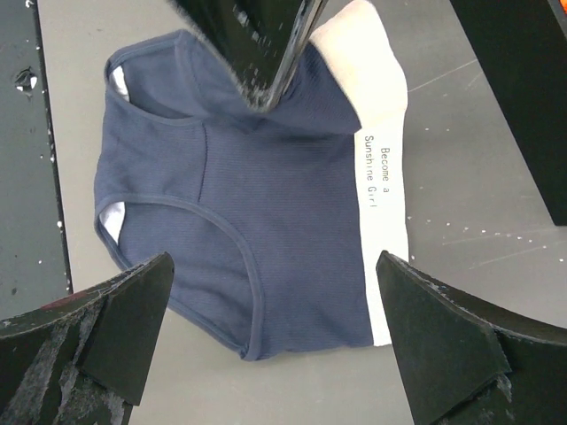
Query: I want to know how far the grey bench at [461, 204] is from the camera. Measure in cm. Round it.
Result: ~27 centimeters.
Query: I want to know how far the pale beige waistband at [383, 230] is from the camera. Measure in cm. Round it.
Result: ~27 centimeters.
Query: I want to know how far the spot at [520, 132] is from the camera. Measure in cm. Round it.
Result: ~26 centimeters.
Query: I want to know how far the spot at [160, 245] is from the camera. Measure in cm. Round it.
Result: ~27 centimeters.
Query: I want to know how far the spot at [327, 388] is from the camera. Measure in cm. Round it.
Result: ~26 centimeters.
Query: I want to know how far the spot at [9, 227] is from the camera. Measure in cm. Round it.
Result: ~27 centimeters.
